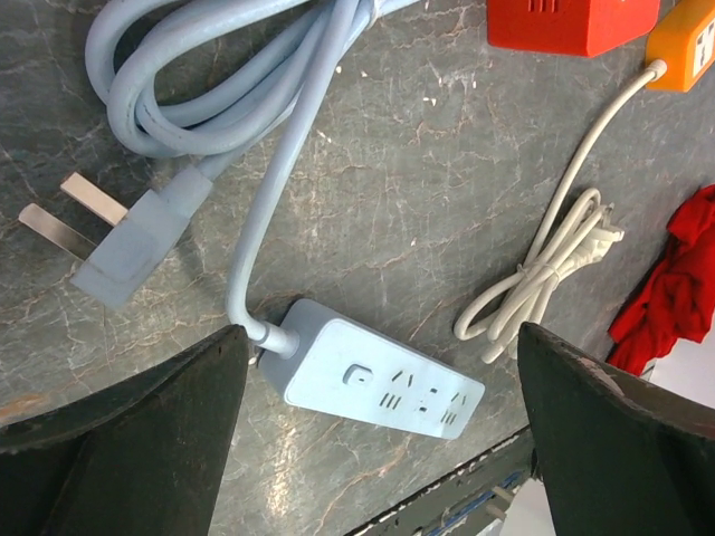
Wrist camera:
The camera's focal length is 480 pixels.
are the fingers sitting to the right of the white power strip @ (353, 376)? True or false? True.
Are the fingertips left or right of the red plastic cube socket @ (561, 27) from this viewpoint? Left.
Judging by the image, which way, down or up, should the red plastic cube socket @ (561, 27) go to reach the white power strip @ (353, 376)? Down.
